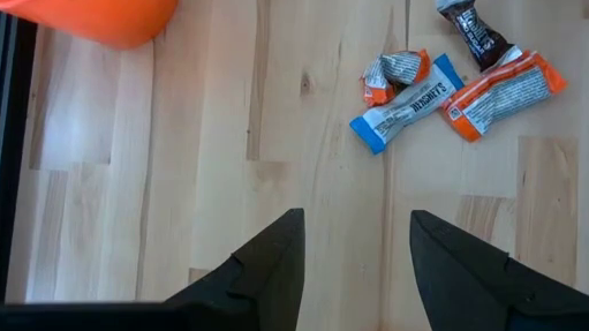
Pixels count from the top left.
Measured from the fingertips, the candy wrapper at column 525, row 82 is 229 mm away.
